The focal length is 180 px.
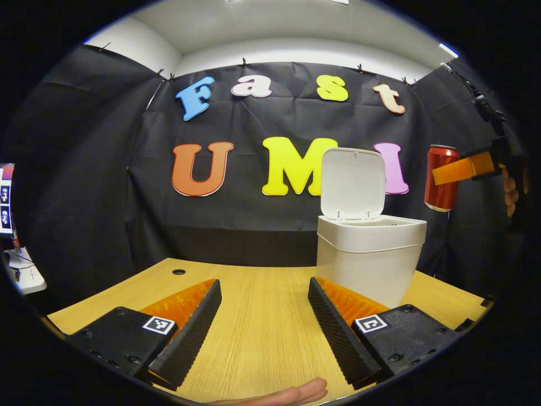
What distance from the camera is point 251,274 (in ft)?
1.90

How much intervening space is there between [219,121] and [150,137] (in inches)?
14.55

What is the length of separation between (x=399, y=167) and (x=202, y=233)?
97.9cm

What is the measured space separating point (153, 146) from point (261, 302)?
866 mm

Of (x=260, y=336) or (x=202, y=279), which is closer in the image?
(x=260, y=336)

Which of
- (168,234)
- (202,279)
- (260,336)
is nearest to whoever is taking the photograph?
(260,336)

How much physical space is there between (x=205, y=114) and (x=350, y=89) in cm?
83.0

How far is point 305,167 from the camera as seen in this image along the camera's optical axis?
73.4cm

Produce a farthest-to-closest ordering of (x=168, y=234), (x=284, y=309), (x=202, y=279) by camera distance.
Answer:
(x=168, y=234), (x=202, y=279), (x=284, y=309)

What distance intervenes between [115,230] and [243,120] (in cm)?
81.5

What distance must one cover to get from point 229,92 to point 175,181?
1.894 ft

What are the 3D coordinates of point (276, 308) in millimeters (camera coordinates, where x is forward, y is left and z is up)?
(375, -16, -296)

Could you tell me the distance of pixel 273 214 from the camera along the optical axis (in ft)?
2.32

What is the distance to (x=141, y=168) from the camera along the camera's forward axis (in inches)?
27.01

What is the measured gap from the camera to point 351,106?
0.78 meters

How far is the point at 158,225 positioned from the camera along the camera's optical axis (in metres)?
0.69

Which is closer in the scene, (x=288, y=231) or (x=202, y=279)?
(x=202, y=279)

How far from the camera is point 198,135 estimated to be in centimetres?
72.8

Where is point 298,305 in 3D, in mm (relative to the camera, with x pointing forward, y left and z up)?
(389, -73, -297)

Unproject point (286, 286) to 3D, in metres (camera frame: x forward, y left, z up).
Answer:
(0.495, -0.050, -0.290)

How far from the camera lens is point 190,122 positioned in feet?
2.39

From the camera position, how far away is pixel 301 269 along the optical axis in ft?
2.07

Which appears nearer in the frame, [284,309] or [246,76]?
[284,309]
